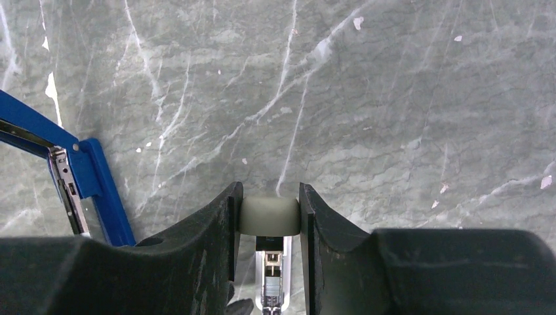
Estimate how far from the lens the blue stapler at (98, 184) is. 0.241 m
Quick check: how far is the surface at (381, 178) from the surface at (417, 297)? 0.214 m
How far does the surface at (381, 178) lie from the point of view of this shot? 0.234 m
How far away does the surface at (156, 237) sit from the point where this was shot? 0.080 m
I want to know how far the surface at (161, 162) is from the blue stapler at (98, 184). 0.056 m
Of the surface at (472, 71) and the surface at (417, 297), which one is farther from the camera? the surface at (472, 71)
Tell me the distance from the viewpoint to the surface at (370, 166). 0.233 m
